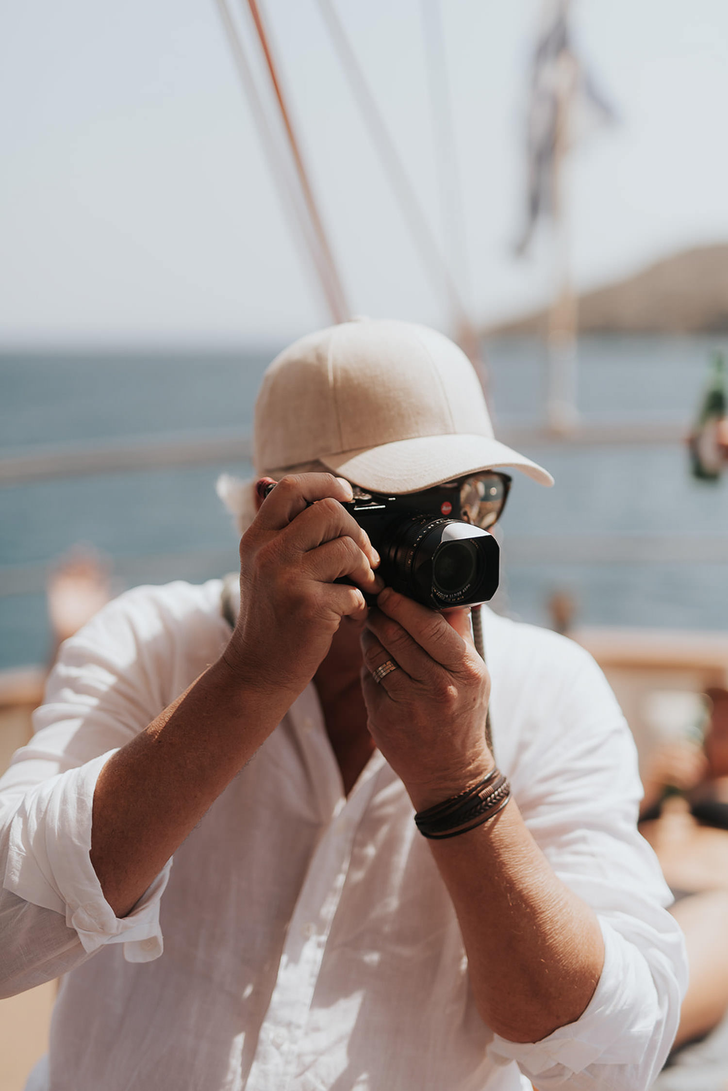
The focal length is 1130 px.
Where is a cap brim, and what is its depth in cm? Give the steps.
Location: (428, 463)
Endpoints: (325, 465), (541, 467)
Size in pixels = √((541 − 325)² + (467 − 465)²) = 216 px
Physical size ≈ 15.8 cm
Distance = focal length × physical size / size in pixels = 1130 × 15.8 / 216 = 82.7 cm
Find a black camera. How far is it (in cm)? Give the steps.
Location: (435, 539)
Endpoints: (345, 506), (498, 559)
Size in pixels = √((498 − 345)² + (559 − 506)²) = 162 px
Physical size ≈ 10.5 cm
Distance = focal length × physical size / size in pixels = 1130 × 10.5 / 162 = 73.2 cm
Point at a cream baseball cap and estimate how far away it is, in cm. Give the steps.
Location: (378, 410)
Endpoints: (260, 391), (553, 478)
Size in pixels = √((553 − 260)² + (478 − 391)²) = 306 px
Physical size ≈ 22.8 cm
Distance = focal length × physical size / size in pixels = 1130 × 22.8 / 306 = 84.2 cm
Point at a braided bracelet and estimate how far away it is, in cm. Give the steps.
Location: (465, 808)
Endpoints: (420, 833), (510, 786)
Size in pixels = √((510 − 420)² + (833 − 786)²) = 102 px
Physical size ≈ 6.7 cm
Distance = focal length × physical size / size in pixels = 1130 × 6.7 / 102 = 74.2 cm
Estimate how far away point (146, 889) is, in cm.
72.9
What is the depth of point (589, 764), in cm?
85.5
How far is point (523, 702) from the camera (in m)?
0.886
